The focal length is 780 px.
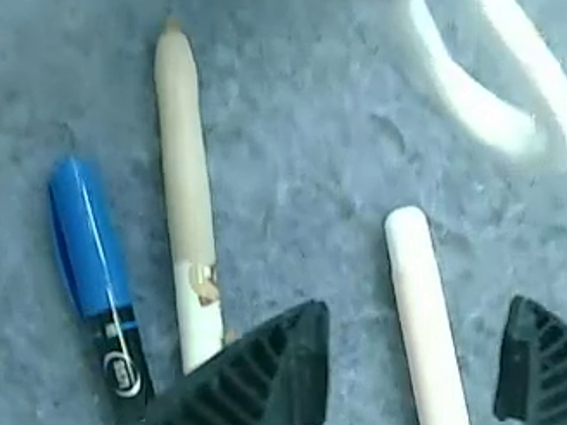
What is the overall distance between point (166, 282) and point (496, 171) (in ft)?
0.315

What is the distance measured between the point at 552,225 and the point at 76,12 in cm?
14.9

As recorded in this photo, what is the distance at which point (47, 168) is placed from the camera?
22.3cm

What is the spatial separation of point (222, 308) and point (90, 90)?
0.072 metres

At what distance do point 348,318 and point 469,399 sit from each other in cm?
3.9

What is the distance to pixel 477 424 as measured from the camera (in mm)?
204

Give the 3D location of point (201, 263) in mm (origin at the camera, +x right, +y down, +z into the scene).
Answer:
(-21, 13, 204)

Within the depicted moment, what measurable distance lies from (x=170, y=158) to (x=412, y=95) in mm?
70

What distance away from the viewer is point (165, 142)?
21.0 cm

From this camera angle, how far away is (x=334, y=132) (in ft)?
0.725

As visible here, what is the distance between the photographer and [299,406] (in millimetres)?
123

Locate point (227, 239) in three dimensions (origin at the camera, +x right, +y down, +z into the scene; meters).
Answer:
(-0.015, 0.007, 0.217)

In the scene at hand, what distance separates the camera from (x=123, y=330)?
0.202 metres

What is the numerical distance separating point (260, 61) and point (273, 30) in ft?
0.034

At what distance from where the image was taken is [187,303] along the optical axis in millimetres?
203

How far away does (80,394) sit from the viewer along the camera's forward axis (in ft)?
0.694

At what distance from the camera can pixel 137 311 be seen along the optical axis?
8.41 inches

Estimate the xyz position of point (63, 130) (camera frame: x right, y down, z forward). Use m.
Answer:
(-0.060, -0.023, 0.225)
